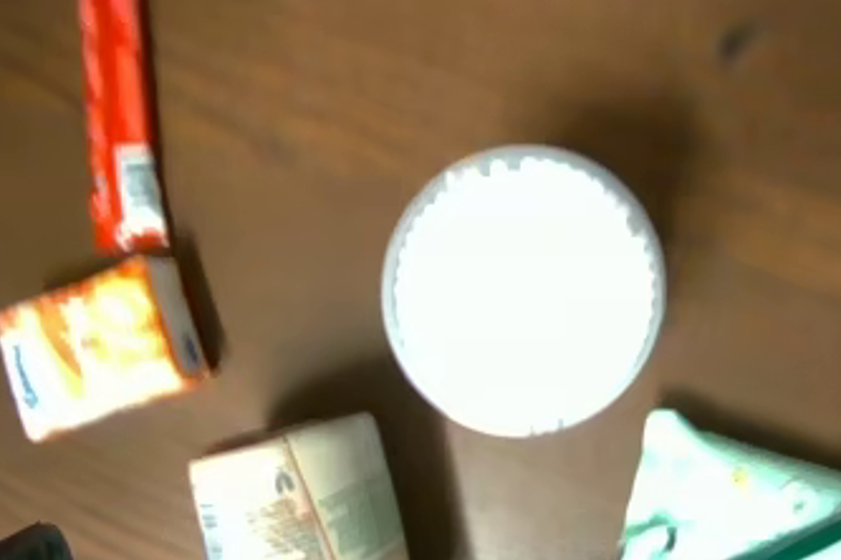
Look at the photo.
* **breadth of the small orange box:** 2.0 in
* **est. length of the small orange box:** 3.0 in
